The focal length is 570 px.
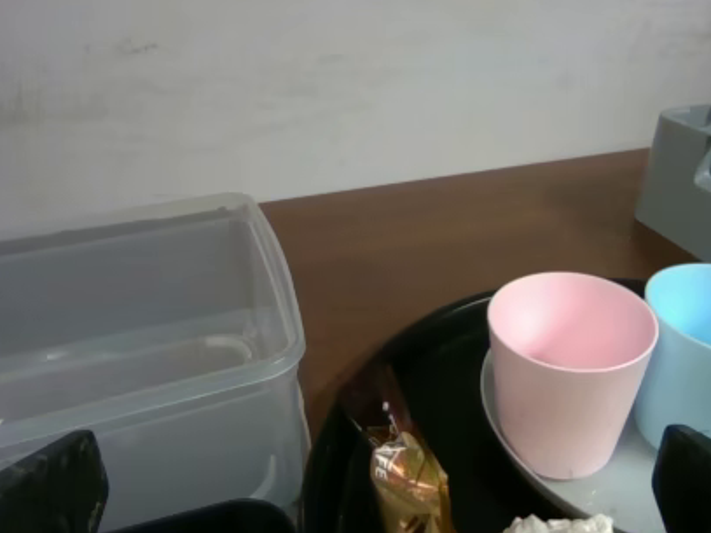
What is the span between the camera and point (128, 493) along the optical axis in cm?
23.6

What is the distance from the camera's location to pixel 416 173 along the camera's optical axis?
0.660 meters

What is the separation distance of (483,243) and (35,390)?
14.56 inches

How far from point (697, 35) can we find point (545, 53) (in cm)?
20.2

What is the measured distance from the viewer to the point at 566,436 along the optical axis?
0.257 m

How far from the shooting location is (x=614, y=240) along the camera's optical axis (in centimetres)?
51.1

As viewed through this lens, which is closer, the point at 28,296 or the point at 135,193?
the point at 28,296

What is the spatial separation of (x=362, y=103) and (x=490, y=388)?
0.387 metres

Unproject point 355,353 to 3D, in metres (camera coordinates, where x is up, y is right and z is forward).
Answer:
(-0.061, 0.001, 0.396)

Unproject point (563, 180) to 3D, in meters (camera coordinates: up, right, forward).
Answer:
(0.098, 0.237, 0.633)

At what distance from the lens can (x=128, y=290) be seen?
386 mm

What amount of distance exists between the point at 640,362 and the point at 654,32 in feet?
1.843

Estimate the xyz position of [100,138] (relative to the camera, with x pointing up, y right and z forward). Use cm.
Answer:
(12.6, -25.0, 56.8)

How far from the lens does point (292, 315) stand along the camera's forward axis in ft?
0.827

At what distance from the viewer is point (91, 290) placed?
379 millimetres

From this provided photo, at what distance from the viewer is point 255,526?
24.7 centimetres

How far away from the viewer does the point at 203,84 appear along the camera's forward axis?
0.564 m

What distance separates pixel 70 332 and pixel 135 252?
0.077m

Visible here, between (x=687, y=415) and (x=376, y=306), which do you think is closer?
(x=687, y=415)

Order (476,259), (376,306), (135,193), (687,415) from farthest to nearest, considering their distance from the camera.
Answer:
(135,193) > (476,259) > (376,306) > (687,415)

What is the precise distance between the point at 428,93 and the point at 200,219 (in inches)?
13.60

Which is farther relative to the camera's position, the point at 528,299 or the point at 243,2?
the point at 243,2

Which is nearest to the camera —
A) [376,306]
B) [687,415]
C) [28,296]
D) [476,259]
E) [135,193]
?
[687,415]
